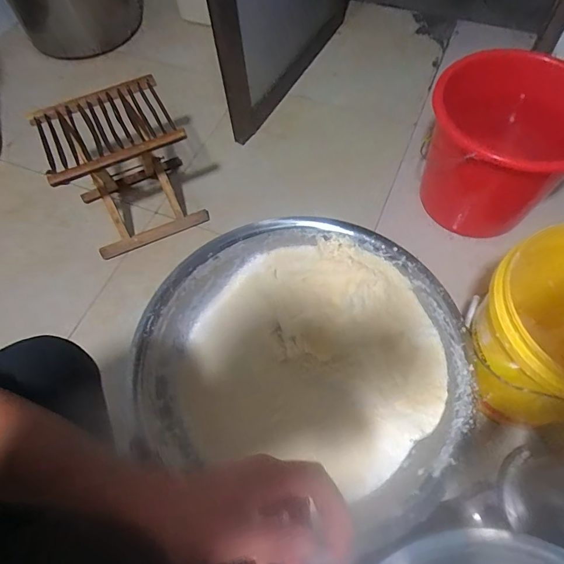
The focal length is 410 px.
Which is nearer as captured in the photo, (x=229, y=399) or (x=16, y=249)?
(x=229, y=399)

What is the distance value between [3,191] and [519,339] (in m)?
1.349

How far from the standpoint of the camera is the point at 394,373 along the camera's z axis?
0.808m

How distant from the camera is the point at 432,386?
0.784 m

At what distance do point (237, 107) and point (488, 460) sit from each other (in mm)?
1085

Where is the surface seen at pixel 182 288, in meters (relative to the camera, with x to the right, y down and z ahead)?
(-0.212, 0.013, 0.878)

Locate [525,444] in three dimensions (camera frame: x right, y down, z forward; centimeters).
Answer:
(49.3, 32.8, 83.4)

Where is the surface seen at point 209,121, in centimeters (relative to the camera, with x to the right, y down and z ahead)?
(-23.6, -52.2, 133.6)

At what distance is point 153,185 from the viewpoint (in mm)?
1211

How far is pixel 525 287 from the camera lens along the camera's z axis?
852 millimetres

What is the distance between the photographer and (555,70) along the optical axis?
0.889m

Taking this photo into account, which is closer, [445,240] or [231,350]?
[231,350]

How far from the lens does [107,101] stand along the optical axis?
952 millimetres

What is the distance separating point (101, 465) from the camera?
348 millimetres

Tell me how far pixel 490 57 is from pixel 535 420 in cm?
77.1

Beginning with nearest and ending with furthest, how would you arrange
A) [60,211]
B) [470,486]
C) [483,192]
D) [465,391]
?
[465,391], [470,486], [483,192], [60,211]

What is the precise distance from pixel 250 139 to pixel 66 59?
28.53 inches

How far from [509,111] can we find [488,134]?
6.4cm

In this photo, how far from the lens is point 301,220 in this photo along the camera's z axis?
0.930m

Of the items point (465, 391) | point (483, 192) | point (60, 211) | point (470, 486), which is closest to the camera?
point (465, 391)

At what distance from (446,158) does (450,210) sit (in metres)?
0.204

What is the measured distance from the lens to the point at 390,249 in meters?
0.890
